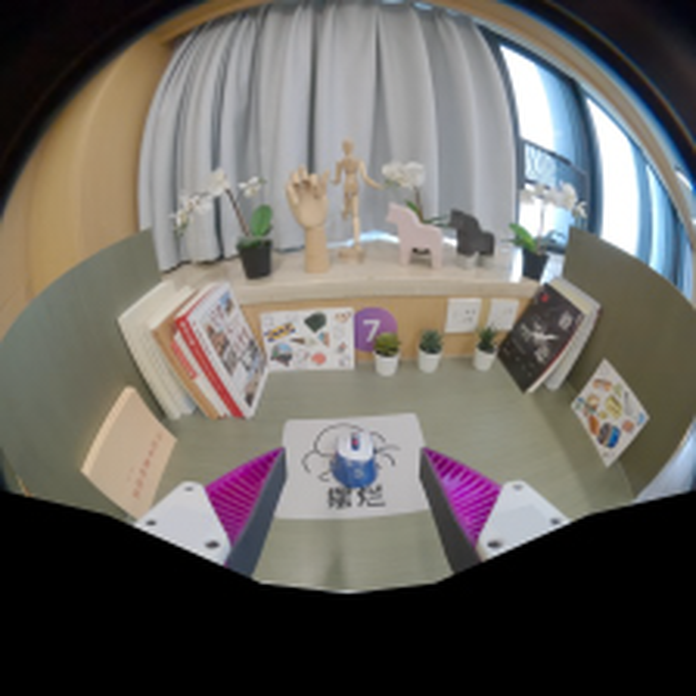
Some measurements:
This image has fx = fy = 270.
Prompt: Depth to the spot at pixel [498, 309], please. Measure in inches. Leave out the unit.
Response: 23.7

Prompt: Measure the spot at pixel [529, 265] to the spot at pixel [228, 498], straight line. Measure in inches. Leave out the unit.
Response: 30.7

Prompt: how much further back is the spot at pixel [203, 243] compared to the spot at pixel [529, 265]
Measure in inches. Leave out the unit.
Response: 3.8

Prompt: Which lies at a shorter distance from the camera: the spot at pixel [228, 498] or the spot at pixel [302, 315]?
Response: spot at pixel [228, 498]

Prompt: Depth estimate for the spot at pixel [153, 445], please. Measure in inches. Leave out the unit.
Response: 15.6

